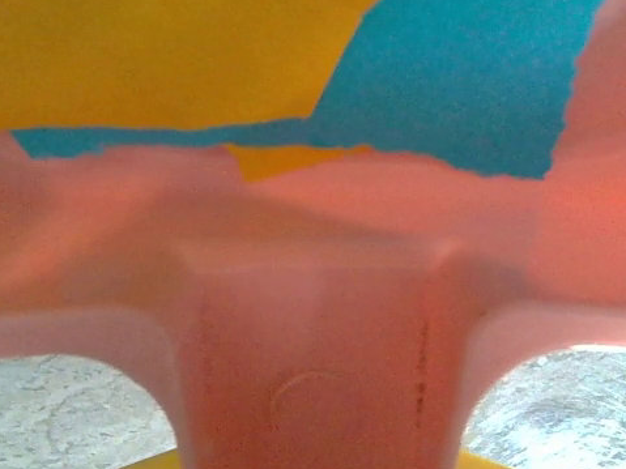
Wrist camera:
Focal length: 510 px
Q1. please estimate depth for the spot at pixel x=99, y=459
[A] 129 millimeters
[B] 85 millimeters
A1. A

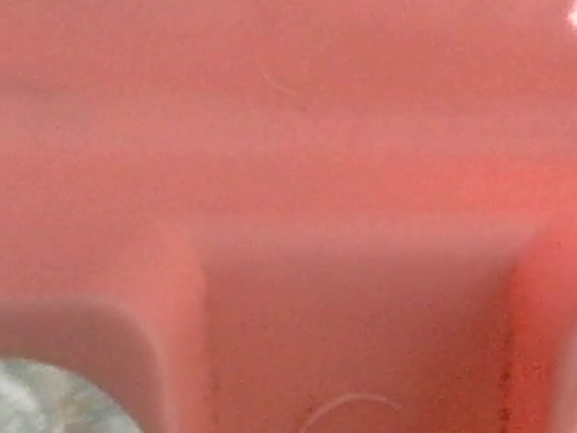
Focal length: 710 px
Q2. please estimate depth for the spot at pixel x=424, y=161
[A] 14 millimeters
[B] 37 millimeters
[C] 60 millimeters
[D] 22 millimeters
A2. C

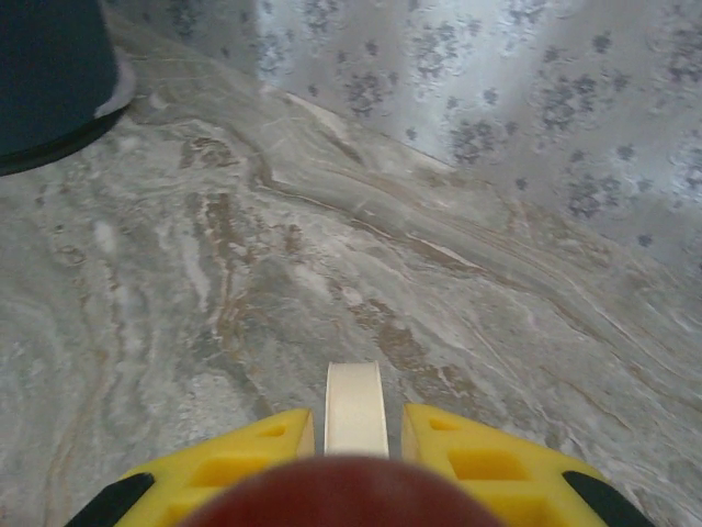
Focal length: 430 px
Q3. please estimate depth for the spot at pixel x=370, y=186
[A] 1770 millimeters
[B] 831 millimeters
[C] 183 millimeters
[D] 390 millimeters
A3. D

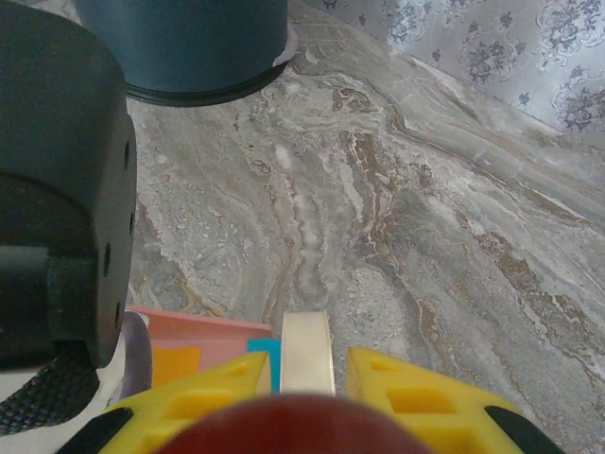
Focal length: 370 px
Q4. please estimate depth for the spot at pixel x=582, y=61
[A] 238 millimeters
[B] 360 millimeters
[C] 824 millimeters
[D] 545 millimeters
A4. B

